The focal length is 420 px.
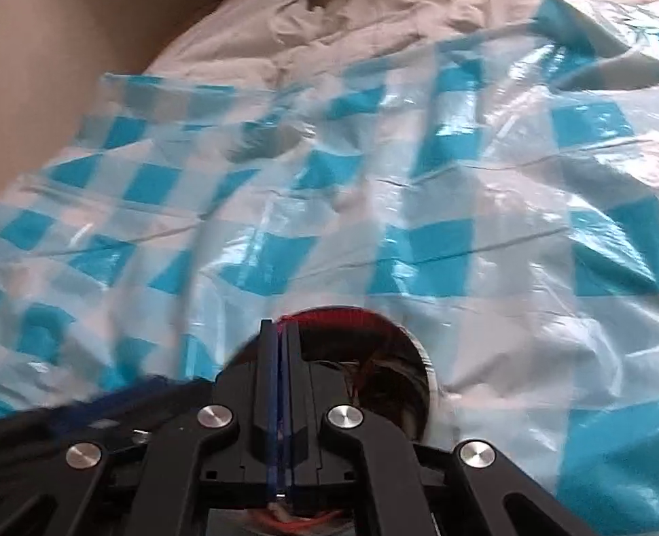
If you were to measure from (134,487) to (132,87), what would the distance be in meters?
0.593

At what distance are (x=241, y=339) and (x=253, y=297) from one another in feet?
0.105

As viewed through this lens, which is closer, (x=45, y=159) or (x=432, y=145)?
(x=432, y=145)

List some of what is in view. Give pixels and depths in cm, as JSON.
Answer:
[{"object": "tin", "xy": [385, 375], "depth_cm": 16.6}]

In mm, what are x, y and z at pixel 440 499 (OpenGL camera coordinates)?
(23, -46, -72)

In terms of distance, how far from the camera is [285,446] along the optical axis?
0.260 feet

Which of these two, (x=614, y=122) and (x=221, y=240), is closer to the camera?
(x=614, y=122)

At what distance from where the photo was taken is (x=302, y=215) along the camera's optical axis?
31.6 centimetres

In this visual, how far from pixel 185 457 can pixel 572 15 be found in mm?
424

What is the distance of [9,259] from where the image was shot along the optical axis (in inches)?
13.43

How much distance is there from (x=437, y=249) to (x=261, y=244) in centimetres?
13.0

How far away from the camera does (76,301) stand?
1.086ft

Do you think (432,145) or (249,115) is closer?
(432,145)

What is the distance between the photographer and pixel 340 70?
47.3 cm

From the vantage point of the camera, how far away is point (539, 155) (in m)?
0.240

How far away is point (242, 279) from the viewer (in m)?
0.274

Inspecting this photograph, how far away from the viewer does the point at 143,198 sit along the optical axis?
0.423 metres

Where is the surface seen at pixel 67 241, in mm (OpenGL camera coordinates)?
(-272, 23, -374)
